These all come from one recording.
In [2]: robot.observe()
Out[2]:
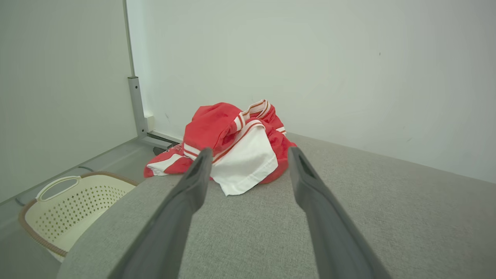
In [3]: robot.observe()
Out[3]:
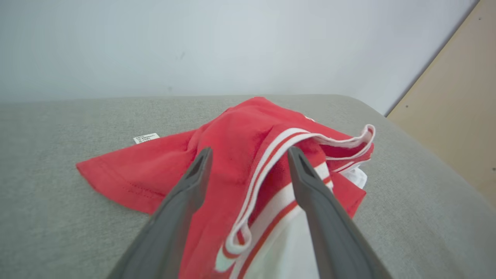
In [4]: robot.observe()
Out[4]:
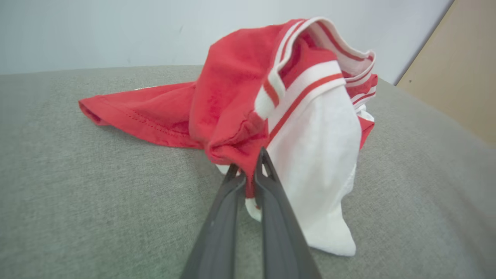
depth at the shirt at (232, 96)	4.6 inches
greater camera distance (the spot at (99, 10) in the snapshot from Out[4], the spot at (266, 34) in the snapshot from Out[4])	the spot at (99, 10) in the snapshot from Out[4]
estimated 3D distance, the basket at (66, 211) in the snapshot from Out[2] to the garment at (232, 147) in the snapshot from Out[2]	26.5 inches
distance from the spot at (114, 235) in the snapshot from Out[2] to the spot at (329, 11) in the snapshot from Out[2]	29.2 inches
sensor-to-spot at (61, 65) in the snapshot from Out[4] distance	15.3 inches
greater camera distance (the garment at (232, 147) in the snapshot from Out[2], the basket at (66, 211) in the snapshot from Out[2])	the basket
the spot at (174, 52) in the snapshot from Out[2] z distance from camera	32.5 inches
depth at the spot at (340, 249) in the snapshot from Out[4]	4.8 inches
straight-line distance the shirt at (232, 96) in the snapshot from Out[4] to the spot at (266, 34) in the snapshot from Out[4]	1.6 inches
